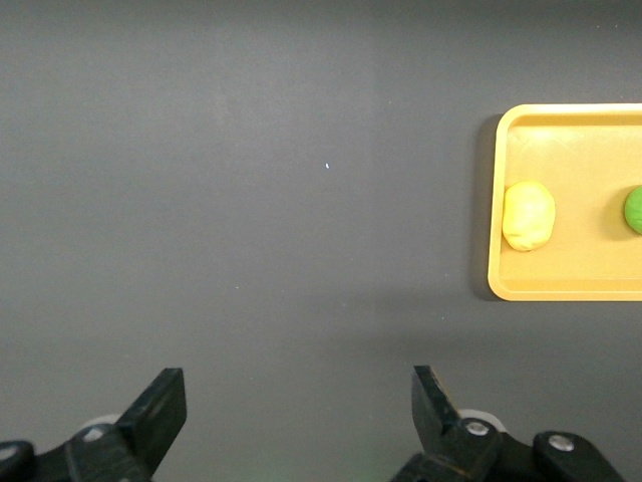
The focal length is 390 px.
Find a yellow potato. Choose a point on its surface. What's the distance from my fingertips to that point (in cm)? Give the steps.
Where the fingertips would meet: at (299, 392), depth ~ 16.4 cm
Yellow potato: at (529, 203), depth ~ 51.1 cm
Ahead = object depth - fingertip depth = 51.1 - 16.4 = 34.7 cm
Right of the fingertips ~ 28.1 cm
Down from the fingertips ~ -11.8 cm
Total distance = sqrt(ahead**2 + right**2 + down**2) = sqrt(34.7**2 + 28.1**2 + (-11.8)**2) = 46.2 cm
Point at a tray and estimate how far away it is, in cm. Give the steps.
Pixel: (580, 150)
Opposite edges: (565, 104), (565, 299)
Size in pixels = 299 - 104 = 195 px
Actual size ~ 26.1 cm
Distance = focal length * actual size / size in pixels = 390 * 26.1 / 195 = 52.2 cm
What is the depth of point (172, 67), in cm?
53.0
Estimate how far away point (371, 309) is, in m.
0.57
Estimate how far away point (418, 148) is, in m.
0.54
